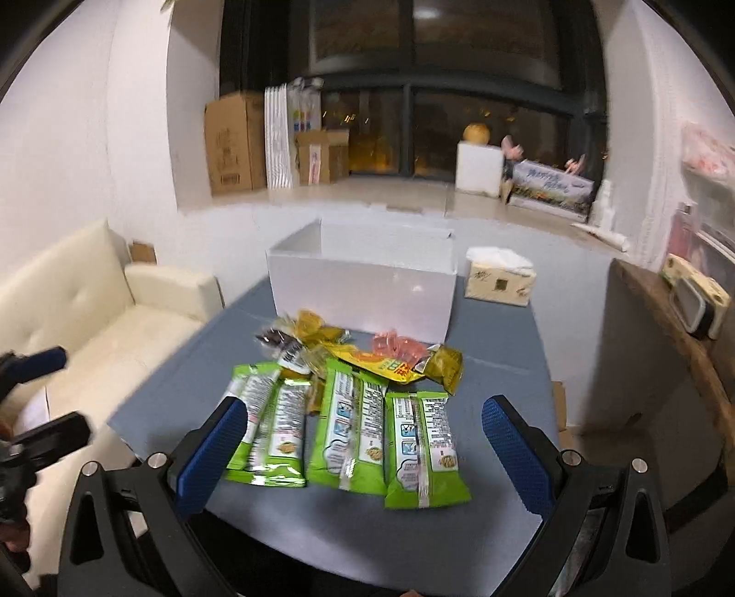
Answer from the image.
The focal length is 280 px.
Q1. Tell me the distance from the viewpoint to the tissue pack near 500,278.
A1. It's roughly 0.48 meters from the lens.

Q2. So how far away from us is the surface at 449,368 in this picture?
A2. About 0.34 meters.

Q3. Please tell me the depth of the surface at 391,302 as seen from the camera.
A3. 0.39 meters.

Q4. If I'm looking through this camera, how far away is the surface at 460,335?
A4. Roughly 0.43 meters.

